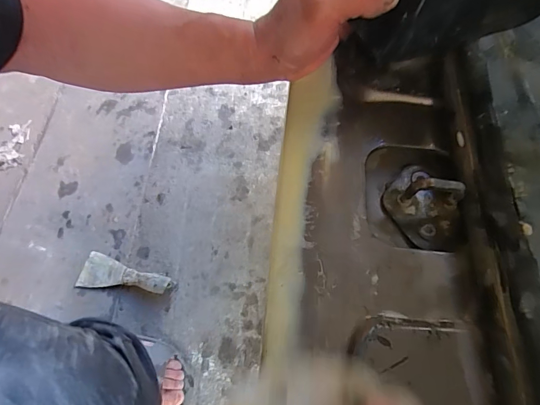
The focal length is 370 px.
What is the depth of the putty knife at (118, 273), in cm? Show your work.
Opposite edges: (78, 275), (173, 283)
Real span across the line of sight ≈ 18.8 cm
Span in the image = √((173 − 78)² + (283 − 275)²) = 95 px
Depth = focal length × real span / span in the image = 370 × 18.8 / 95 = 73.2 cm
